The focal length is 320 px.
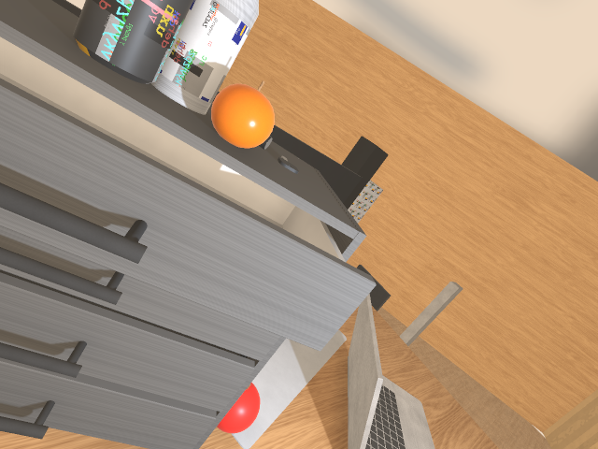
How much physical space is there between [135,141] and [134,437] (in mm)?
364

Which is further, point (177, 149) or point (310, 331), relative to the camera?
point (177, 149)

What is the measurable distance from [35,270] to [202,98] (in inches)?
8.59

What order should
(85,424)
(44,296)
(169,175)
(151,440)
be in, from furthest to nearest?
(151,440), (85,424), (44,296), (169,175)

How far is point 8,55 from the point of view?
359mm

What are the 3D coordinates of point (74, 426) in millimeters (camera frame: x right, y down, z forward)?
(-256, 229, 367)

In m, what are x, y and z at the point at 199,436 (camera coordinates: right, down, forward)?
(-0.126, 0.267, 0.407)

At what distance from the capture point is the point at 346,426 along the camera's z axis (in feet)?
2.141

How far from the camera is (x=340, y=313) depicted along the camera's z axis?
0.267 m

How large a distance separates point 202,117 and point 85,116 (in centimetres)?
16.7

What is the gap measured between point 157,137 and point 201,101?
0.109 metres

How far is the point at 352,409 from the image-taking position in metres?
0.644

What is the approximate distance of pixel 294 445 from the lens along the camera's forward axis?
545 millimetres

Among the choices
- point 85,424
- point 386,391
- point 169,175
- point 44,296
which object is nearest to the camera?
point 169,175

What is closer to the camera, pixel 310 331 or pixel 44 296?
pixel 310 331

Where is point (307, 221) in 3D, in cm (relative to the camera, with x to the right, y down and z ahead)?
(1.1, -0.4, 41.8)

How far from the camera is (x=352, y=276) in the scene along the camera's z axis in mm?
252

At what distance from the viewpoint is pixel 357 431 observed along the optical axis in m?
0.556

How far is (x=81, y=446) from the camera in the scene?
0.378 metres

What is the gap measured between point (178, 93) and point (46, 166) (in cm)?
17.7

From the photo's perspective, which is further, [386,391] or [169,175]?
[386,391]

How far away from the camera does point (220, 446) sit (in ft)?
1.548

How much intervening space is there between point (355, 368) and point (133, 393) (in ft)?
1.558
